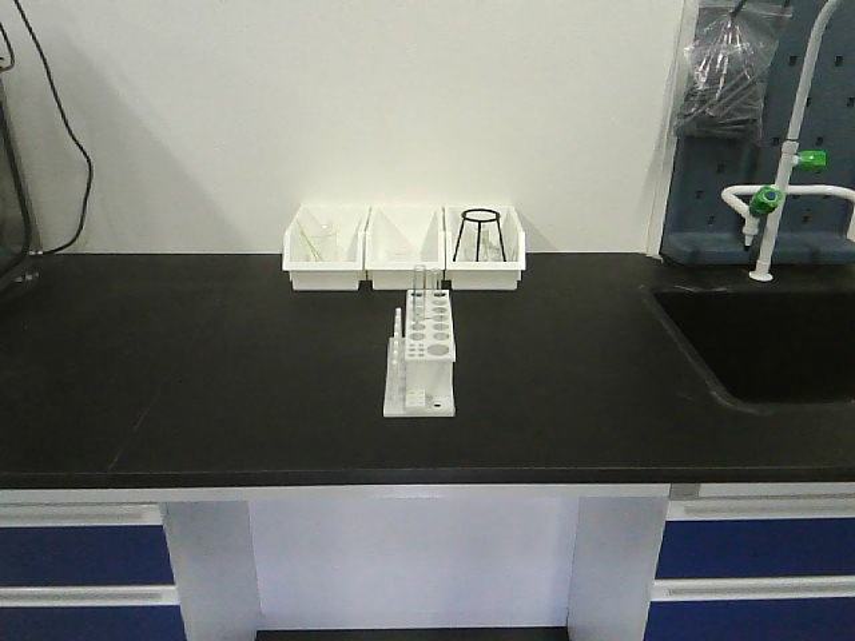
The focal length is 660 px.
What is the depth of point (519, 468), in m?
0.83
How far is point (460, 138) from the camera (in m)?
1.39
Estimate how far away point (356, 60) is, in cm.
132.8
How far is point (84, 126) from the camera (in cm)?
138.7
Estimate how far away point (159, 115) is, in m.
1.39
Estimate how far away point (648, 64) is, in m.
1.35
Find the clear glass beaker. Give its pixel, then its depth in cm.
(319, 225), 145.1 cm
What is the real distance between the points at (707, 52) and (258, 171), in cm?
94.1
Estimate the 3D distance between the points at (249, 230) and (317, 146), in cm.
24.8
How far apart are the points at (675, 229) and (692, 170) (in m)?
0.13
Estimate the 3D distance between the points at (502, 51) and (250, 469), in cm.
96.4
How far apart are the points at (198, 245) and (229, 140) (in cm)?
25.0
